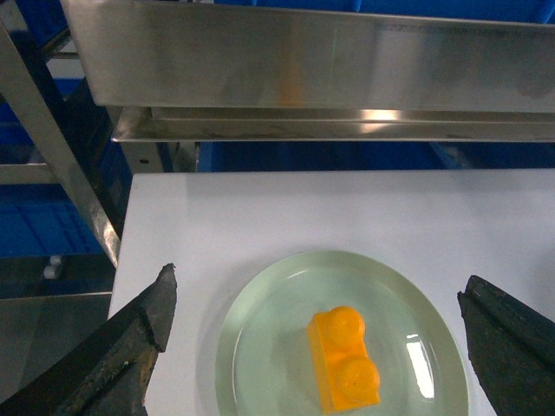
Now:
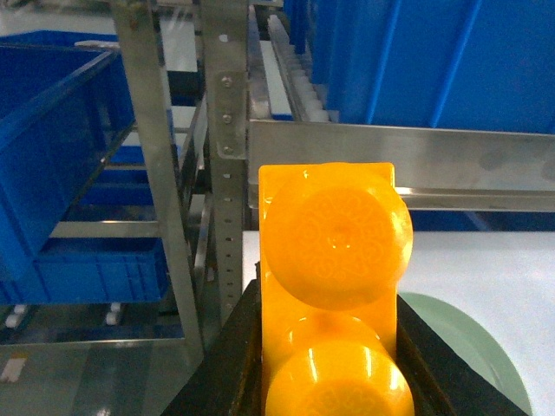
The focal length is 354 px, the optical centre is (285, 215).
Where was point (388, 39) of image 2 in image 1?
out of view
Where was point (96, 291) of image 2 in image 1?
[27, 244]
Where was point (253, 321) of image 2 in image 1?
on the gripper
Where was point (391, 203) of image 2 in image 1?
moved
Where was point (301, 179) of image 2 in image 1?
moved
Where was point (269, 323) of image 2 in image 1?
moved
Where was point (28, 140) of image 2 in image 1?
out of view
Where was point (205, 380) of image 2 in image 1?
on the gripper
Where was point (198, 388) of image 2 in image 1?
on the gripper
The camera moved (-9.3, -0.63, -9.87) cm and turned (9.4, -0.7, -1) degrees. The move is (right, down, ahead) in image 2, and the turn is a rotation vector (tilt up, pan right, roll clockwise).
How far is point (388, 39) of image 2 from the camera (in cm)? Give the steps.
Same point in image 1: out of view, so can't triangulate
Estimated depth: about 28.4 cm
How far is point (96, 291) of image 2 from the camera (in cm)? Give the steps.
Same point in image 1: (27, 244)
Lens distortion: small
Without the rotation = (27, 244) rotated by (-9.4, 0.7, 1) degrees = (26, 299)
Parallax in x = 26 - 96 = -70 px
Pixels from centre = 26 - 285 = -259 px
Depth = (focal length * move right - pixels from centre * move ahead) / parallax = (354 * (-9.3) - (-259) * (-9.87)) / (-70) = (-3292.2 - 2556.33) / (-70) = -5848.53 / (-70) = 83.6 cm
